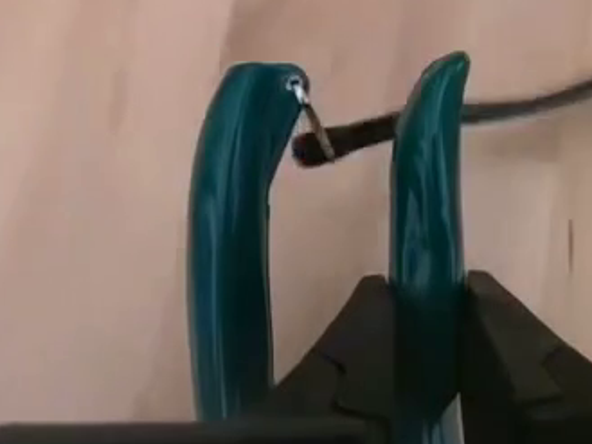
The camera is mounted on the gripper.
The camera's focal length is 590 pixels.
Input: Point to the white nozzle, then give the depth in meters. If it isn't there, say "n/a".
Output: n/a
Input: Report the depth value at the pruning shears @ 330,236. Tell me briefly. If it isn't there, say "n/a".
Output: Somewhere near 0.144 m.
